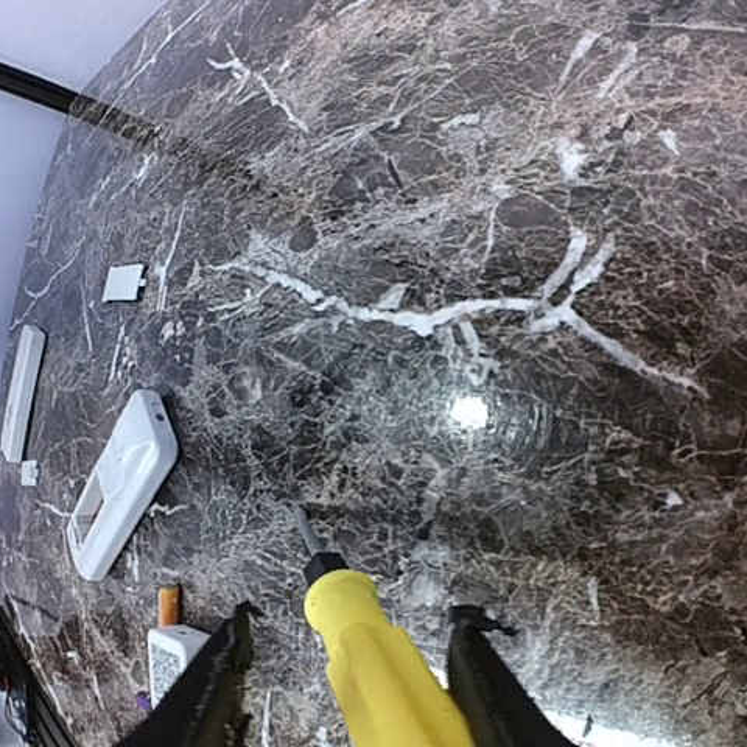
If the two were slid sideways, each keeping its distance from the camera, until they overlapped in the picture, which of the marble seen at (505,265) or the yellow-handled screwdriver seen at (394,701) would be on top?
Answer: The yellow-handled screwdriver.
If I push the marble seen at (505,265) from its right side, will it move toward the centre or away from the centre of the photo?
Answer: Toward the centre.
Assuming identical actual sizes, which would cover more pixels: the marble seen at (505,265) or the yellow-handled screwdriver seen at (394,701)?
Answer: The yellow-handled screwdriver.
